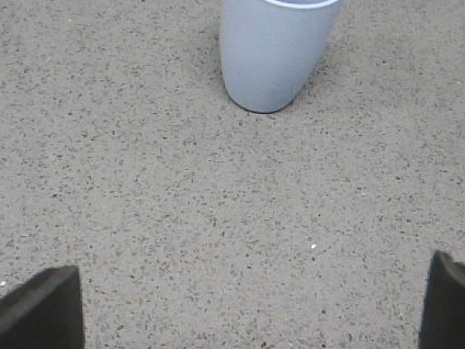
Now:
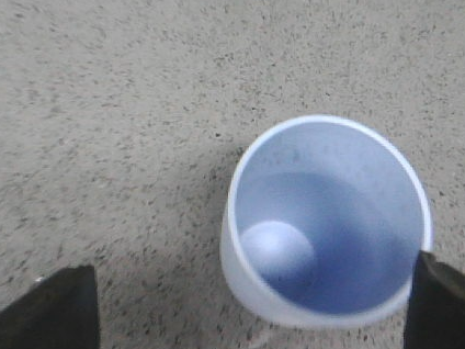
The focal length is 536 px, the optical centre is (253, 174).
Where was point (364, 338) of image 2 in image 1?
[327, 134]
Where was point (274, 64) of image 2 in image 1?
out of view
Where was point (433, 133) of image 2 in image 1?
[379, 27]
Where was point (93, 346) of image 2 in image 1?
on the gripper
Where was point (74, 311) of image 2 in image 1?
on the gripper
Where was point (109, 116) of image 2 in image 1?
[143, 0]
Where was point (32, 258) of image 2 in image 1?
[86, 67]
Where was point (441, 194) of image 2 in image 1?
[385, 60]
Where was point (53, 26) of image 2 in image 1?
out of view
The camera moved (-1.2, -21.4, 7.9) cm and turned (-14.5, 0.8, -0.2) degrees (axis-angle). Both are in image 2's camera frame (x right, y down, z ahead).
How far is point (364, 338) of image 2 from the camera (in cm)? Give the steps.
In image 1: (327, 134)
Lens distortion: small
Corrected for the turn = (327, 134) rotated by (14.5, -0.8, 0.2) degrees = (323, -8)
Disparity in y = -8 - 338 = -346 px
Pixels from centre = -8 - 174 = -182 px
Depth = (focal length · move down - pixels from centre · move ahead) / disparity = (536 · (-21.4) - (-182) · 7.9) / (-346) = (-11470.4 - (-1437.8)) / (-346) = -10032.6 / (-346) = 29.0 cm
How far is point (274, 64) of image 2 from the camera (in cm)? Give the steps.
In image 1: out of view, so can't triangulate
Depth by eye ≈ 34.4 cm
